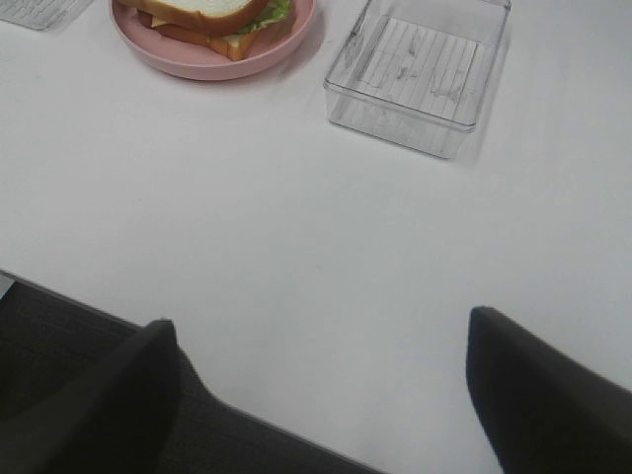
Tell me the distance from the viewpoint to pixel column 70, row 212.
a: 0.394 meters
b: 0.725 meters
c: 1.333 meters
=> a: 0.394 meters
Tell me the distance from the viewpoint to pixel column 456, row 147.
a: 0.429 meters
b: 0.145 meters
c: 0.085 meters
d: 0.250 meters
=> a: 0.429 meters
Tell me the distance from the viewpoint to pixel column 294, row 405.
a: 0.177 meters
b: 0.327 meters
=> b: 0.327 meters
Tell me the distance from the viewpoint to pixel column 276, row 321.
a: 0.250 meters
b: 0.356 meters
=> b: 0.356 meters
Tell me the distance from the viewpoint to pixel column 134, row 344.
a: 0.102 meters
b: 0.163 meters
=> a: 0.102 meters
